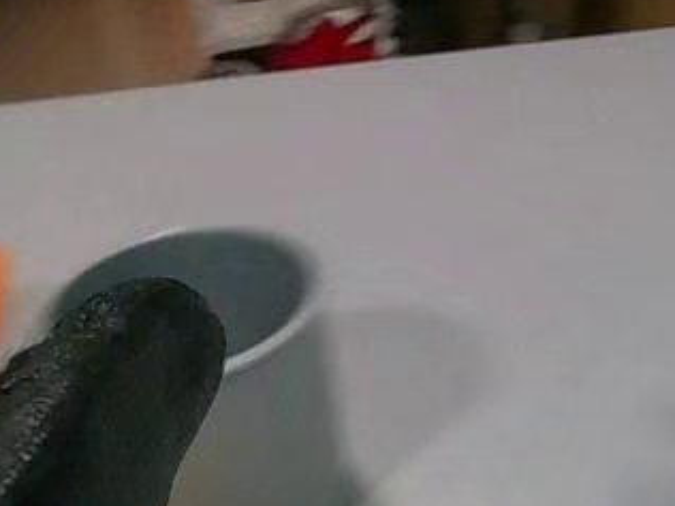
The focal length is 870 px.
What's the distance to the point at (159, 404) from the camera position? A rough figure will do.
85 millimetres
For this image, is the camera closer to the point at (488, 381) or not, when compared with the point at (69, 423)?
No
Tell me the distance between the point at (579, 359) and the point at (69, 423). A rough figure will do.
295 millimetres
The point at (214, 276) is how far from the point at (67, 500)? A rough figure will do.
225 millimetres
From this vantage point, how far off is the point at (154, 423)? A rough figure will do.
83 millimetres
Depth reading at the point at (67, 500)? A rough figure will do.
66 millimetres
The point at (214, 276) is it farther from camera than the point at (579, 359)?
No
